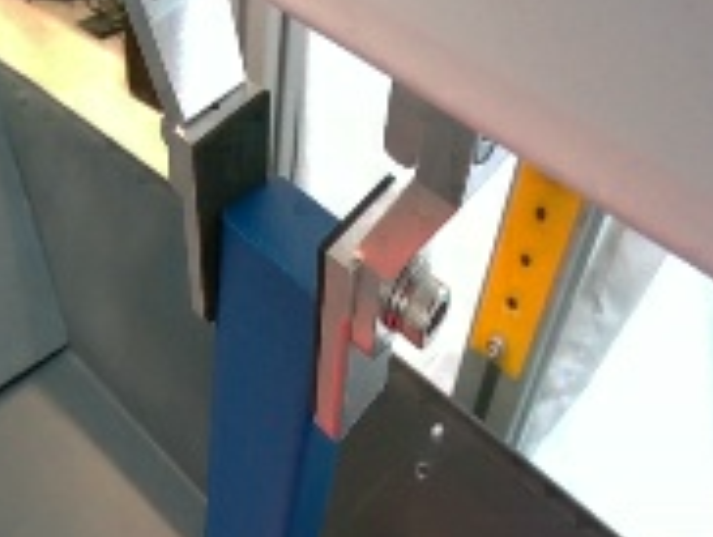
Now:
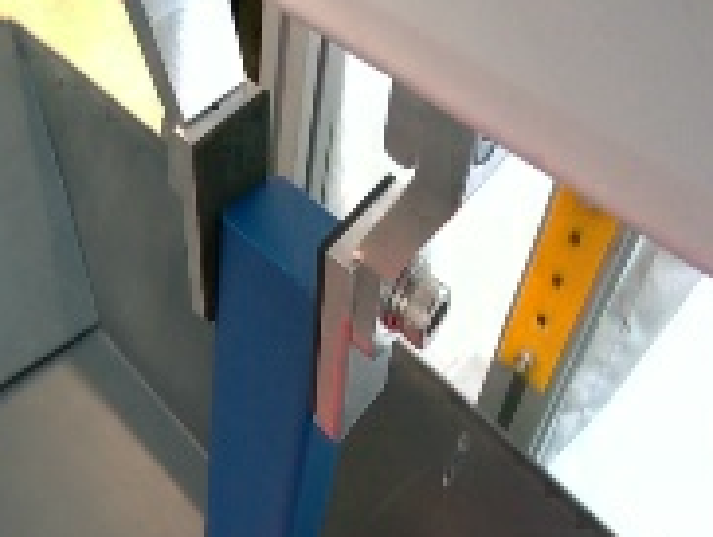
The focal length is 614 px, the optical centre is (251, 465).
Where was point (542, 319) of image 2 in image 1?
[513, 301]
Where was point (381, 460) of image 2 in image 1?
[355, 460]
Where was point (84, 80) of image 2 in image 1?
[46, 97]
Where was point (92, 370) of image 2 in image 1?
[61, 391]
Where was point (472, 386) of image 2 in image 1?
[447, 380]
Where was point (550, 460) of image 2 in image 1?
[531, 452]
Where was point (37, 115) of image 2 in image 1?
[1, 137]
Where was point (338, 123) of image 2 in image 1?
[303, 125]
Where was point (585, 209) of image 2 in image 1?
[552, 186]
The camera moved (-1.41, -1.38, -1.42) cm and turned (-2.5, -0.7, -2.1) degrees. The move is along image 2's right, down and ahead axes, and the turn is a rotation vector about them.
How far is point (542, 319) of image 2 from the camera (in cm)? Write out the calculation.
Match in image 1: (513, 301)
Lens distortion: small, but non-square pixels can throw off triangulation
Depth ~ 33.7 cm
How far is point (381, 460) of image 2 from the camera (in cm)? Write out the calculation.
Match in image 1: (355, 460)
Lens distortion: small
Corrected for the turn = (355, 460) rotated by (2.5, 0.7, 2.1) degrees = (363, 437)
Shift in y = 437 - 460 = -23 px
Pixels from centre = 437 - 465 = -28 px
Depth = (focal length * move down - pixels from centre * move ahead) / shift = (614 * (-1.38) - (-28) * (-1.42)) / (-23) = (-847.32 - 39.76) / (-23) = -887.08 / (-23) = 38.6 cm
